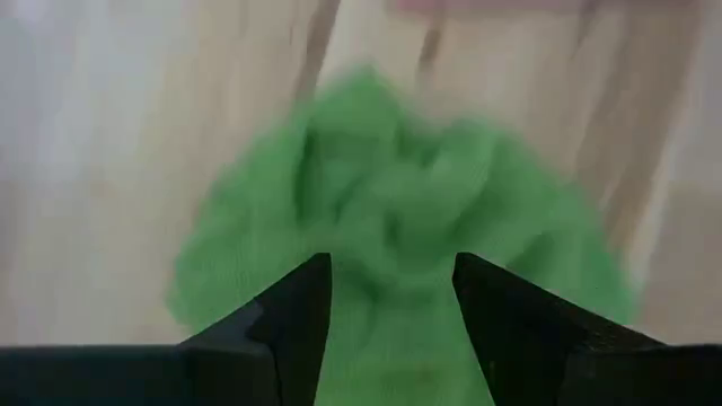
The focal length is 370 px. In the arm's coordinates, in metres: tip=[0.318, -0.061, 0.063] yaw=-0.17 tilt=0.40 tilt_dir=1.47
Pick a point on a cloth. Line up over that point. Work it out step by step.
Cloth: at (395, 203)
Going straight down, the gripper lands at: (389, 254)
Offset right in the picture ≈ 0.003 m
Offset up in the picture ≈ 0.024 m
Picture right, in the arm's axes = (cos(yaw), sin(yaw)) = (cos(-0.17), sin(-0.17)) = (0.986, -0.169)
Picture up, in the arm's axes = (-sin(yaw), cos(yaw)) = (0.169, 0.986)
Move = offset right × picture right + offset up × picture up = 0.003 × (0.986, -0.169) + 0.024 × (0.169, 0.986) = (0.007, 0.023) m
Goal = tip + move = (0.318, -0.061) + (0.007, 0.023) = (0.325, -0.038) m
Length of the move = √(0.007² + 0.023²) = 0.024 m
Lined up already (within 0.02 m)? 0.024 ≥ 0.02, so no
